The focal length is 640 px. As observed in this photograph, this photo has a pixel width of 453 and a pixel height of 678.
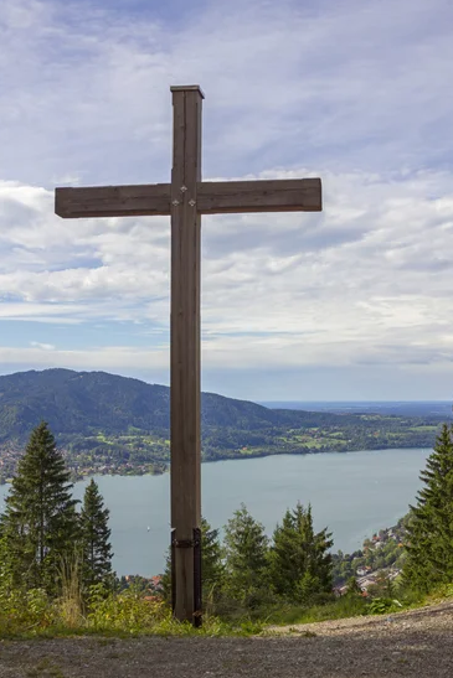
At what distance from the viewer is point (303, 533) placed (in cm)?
2437

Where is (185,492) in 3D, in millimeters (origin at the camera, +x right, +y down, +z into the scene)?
(-287, 1076, 4482)

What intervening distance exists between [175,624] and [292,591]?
19189 millimetres

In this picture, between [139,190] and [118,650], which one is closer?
[118,650]

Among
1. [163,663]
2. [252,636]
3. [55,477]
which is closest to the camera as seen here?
[163,663]

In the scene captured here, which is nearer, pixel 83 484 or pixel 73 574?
pixel 73 574

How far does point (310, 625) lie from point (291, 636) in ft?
2.47

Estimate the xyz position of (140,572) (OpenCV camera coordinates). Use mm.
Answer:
(-4701, 12784, 35179)

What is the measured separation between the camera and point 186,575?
4510 millimetres

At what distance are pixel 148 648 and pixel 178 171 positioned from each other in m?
3.18

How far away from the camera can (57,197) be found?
4.96 meters

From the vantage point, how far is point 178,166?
15.5ft

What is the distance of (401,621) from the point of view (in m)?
4.21

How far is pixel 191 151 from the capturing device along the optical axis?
4709 millimetres

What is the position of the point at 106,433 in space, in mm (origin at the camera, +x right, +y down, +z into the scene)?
(-14679, 11468, 77780)

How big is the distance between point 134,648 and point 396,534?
41542mm

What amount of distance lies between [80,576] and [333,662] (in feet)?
10.1

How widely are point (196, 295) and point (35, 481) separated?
2092 cm

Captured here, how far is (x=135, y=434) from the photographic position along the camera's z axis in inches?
3014

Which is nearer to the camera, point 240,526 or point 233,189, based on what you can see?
point 233,189

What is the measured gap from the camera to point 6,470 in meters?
52.6

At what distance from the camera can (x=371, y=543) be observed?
42.3 meters

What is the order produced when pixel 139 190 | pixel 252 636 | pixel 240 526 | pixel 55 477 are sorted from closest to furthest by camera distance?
pixel 252 636 < pixel 139 190 < pixel 55 477 < pixel 240 526
